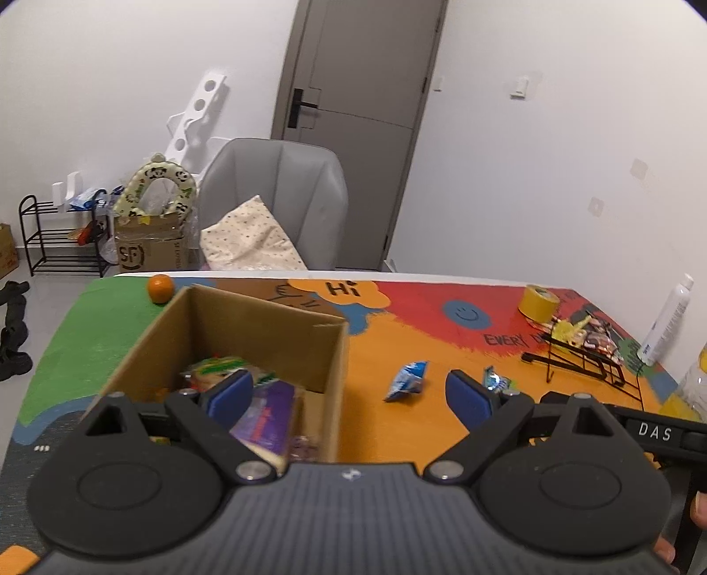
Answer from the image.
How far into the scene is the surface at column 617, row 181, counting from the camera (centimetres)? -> The depth is 69.8 centimetres.
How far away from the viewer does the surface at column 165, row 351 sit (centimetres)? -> About 25.0 centimetres.
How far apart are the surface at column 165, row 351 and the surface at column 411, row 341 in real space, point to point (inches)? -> Looks like 12.8 inches.
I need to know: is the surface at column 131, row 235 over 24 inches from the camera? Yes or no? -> yes
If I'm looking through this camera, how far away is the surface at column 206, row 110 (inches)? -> The camera is 56.2 inches from the surface at column 206, row 110.
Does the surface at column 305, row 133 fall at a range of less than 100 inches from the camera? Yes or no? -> yes
